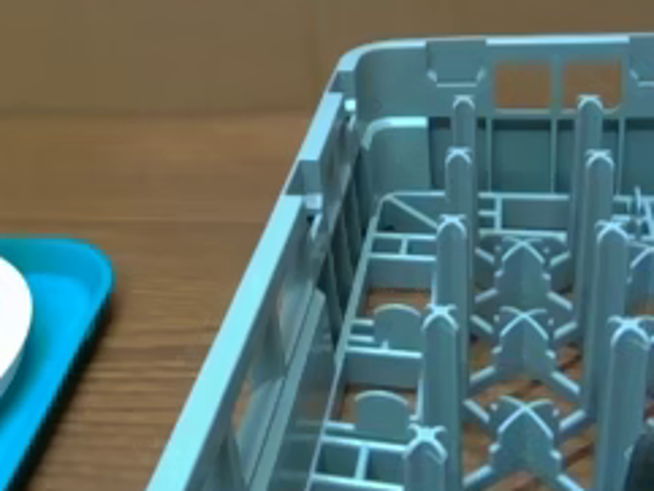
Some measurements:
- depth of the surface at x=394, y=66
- 45.0 cm, roughly.
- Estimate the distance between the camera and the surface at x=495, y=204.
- Looks like 46.9 cm.
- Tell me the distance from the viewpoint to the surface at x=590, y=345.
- Looks like 37.3 cm.
